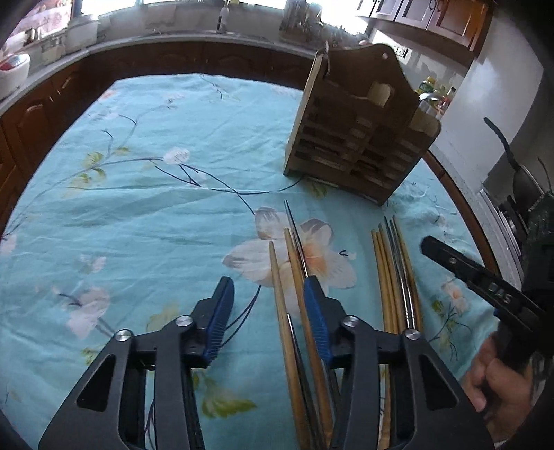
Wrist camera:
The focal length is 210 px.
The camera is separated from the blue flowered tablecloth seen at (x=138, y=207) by 0.166 metres.
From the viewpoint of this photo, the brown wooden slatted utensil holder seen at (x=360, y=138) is 0.187 metres away.
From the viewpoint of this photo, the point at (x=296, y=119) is 0.214 metres away.
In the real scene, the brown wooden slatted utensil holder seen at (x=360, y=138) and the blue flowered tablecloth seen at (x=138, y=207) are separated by 0.221 metres, point to point.
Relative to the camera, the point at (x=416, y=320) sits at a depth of 0.162 metres.
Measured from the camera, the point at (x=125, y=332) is 0.066 metres away.
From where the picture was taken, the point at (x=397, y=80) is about 0.170 metres away.
